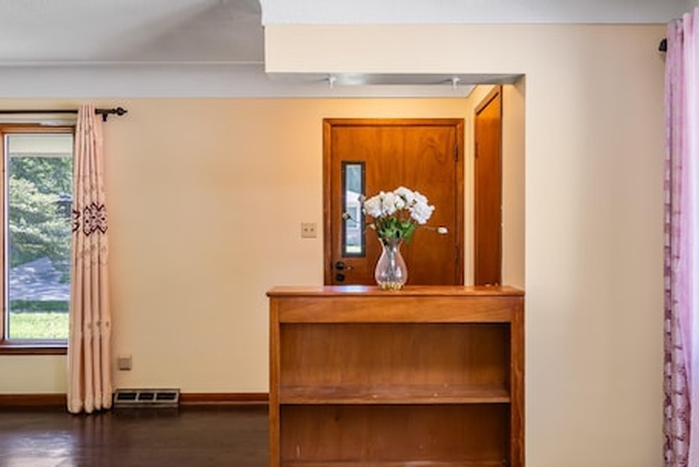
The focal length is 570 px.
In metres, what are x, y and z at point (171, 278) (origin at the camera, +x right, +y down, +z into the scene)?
(-1.30, 0.33, 4.24)

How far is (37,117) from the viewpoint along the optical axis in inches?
165

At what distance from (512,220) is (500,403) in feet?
2.96

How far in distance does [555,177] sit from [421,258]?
63.9 inches

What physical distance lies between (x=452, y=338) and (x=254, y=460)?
1.31m

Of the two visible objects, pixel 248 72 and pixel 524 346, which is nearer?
pixel 524 346

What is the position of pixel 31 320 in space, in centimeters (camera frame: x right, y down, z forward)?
(-236, 64, 435)

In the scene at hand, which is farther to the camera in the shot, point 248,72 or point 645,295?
point 248,72

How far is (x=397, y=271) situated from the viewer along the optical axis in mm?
2830

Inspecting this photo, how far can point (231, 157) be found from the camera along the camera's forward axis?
4218 mm

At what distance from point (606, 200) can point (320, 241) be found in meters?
2.08

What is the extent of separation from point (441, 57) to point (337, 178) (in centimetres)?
162

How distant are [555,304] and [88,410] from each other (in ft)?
10.5

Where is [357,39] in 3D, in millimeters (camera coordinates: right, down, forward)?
(39, -932, 2752)

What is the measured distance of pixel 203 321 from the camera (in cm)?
423

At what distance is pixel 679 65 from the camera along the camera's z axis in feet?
7.72

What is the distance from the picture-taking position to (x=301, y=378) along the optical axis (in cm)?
291

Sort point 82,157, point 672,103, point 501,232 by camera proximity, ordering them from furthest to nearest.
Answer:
point 82,157, point 501,232, point 672,103

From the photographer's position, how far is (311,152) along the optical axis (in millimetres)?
4193

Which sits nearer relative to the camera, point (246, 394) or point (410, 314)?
point (410, 314)

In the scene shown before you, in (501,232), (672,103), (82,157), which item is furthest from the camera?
(82,157)

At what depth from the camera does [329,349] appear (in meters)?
2.91

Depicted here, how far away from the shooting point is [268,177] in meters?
4.21
